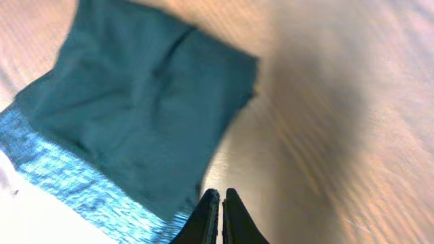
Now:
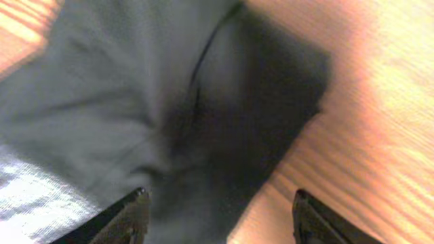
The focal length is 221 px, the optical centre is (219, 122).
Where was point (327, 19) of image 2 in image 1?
[376, 77]
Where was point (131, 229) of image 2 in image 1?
on the gripper
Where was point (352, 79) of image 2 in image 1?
[381, 120]
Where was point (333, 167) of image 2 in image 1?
[352, 172]
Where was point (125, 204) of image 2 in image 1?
on the gripper
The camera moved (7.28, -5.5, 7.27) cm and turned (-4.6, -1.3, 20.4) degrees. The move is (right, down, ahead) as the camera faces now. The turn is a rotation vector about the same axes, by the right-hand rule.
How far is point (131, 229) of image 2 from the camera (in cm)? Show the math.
Same point in image 1: it moves with the camera, so can't triangulate
Estimated depth ≈ 7.8 cm
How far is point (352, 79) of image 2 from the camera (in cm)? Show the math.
Same point in image 1: (381, 120)
Lens distortion: small
Corrected for the turn = (381, 120) rotated by (4.6, 1.3, -20.4) degrees = (377, 43)
Parallax in y = 43 - 79 = -36 px
Pixels from centre = 43 - 122 = -79 px
Depth = (focal length * move down - pixels from centre * move ahead) / parallax = (221 * (-5.5) - (-79) * 7.27) / (-36) = (-1215.5 - (-574.33)) / (-36) = -641.17 / (-36) = 17.8 cm
